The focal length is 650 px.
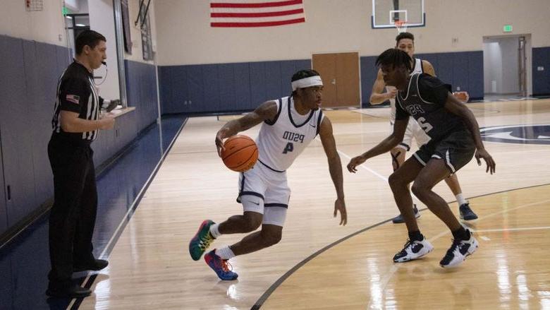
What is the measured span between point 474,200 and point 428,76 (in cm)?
291

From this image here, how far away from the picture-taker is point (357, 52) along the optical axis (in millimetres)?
27578

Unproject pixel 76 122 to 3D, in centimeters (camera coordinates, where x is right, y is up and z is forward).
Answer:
(-133, 22, 434)

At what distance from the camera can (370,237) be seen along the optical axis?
5.84m

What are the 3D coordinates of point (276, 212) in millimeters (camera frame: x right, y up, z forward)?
(13, -411, 4621)

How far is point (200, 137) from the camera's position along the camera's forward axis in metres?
17.1

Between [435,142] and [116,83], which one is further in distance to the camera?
[116,83]

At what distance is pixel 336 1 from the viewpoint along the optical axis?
27188mm

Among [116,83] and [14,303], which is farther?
[116,83]

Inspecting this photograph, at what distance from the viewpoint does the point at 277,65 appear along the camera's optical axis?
27.6 meters

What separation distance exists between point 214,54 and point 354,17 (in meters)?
6.10

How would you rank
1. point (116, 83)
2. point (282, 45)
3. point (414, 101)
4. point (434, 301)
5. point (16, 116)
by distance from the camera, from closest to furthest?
1. point (434, 301)
2. point (414, 101)
3. point (16, 116)
4. point (116, 83)
5. point (282, 45)

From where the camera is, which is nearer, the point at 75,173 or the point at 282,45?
the point at 75,173

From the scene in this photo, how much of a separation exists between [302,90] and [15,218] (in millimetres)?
3734

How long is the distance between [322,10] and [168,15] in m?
6.41

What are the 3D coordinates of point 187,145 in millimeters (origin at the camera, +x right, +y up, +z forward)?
(-2032, 212, 15039)

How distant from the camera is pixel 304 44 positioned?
2747cm

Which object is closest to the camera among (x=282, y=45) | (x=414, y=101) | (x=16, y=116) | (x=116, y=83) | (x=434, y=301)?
(x=434, y=301)

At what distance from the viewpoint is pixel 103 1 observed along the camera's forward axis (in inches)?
584

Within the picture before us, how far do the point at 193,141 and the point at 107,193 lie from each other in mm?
7229

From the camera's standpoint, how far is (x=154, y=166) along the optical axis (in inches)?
458

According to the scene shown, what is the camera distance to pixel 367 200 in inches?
302

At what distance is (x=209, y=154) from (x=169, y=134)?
533 centimetres
